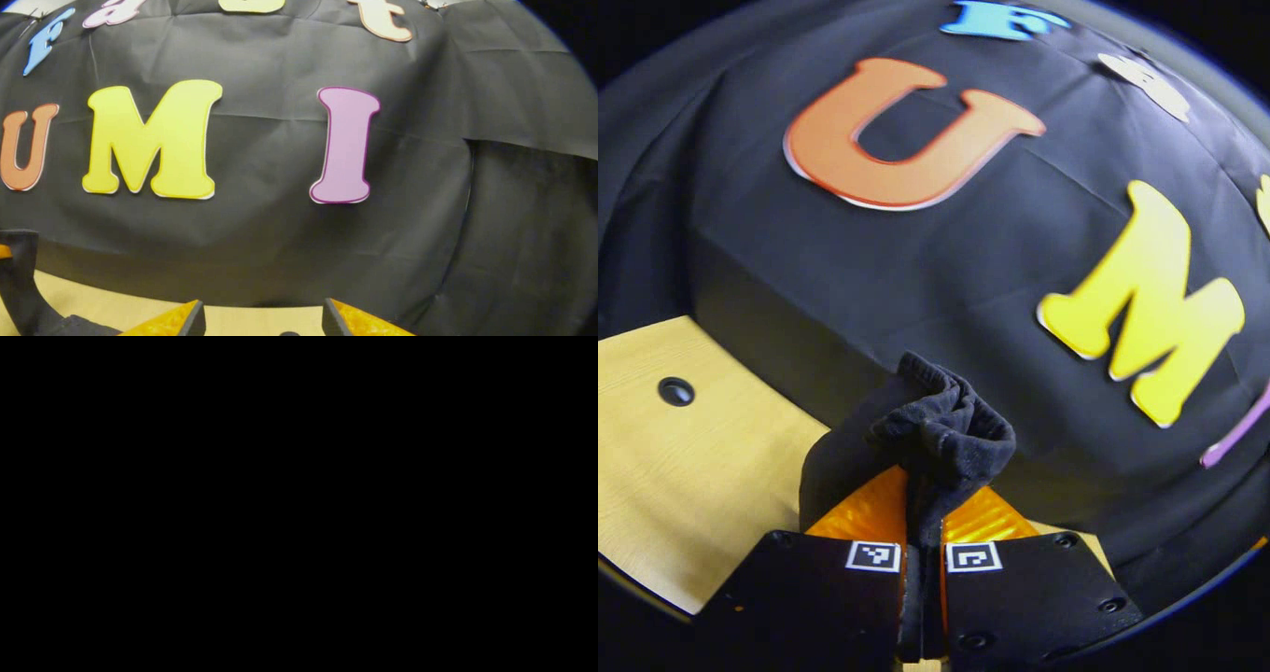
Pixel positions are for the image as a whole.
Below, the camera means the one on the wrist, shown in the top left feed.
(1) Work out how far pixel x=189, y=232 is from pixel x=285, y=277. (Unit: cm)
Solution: about 32.9 cm
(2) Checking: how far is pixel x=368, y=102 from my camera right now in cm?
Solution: about 67.9 cm
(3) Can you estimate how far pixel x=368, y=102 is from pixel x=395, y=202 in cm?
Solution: about 35.0 cm
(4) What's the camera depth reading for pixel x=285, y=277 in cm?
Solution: about 66.5 cm
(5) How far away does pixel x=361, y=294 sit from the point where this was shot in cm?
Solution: about 70.7 cm
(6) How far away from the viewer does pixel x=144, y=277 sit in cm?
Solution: about 57.7 cm
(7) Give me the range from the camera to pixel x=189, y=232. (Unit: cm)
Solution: about 59.7 cm
